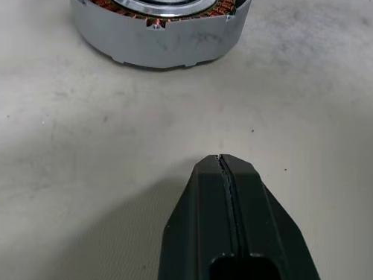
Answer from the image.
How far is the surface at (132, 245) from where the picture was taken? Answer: ~92 mm
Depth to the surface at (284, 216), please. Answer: ~68 mm
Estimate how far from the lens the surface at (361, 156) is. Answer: ~123 mm
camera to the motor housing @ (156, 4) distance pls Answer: ~134 mm
